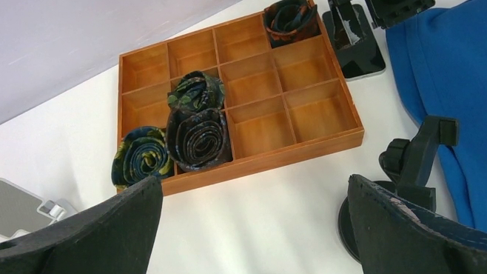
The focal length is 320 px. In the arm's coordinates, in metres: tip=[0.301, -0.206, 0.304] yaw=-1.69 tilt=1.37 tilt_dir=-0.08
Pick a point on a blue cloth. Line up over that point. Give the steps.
Blue cloth: pixel (478, 52)
Spot straight below the gripper: (302, 263)
Error right in the picture ≈ 0.259 m
Error up in the picture ≈ 0.252 m
Picture right, in the arm's axes = (cos(yaw), sin(yaw)) = (cos(-1.69), sin(-1.69)) = (-0.119, -0.993)
Picture up, in the arm's axes = (-sin(yaw), cos(yaw)) = (0.993, -0.119)
Move = error right × picture right + error up × picture up = 0.259 × (-0.119, -0.993) + 0.252 × (0.993, -0.119) = (0.219, -0.287) m
Goal = tip + move = (0.301, -0.206) + (0.219, -0.287) = (0.520, -0.493) m
Length of the move = √(0.219² + (-0.287)²) = 0.361 m
Lined up to begin with (within 0.02 m)? 0.361 ≥ 0.02, so no
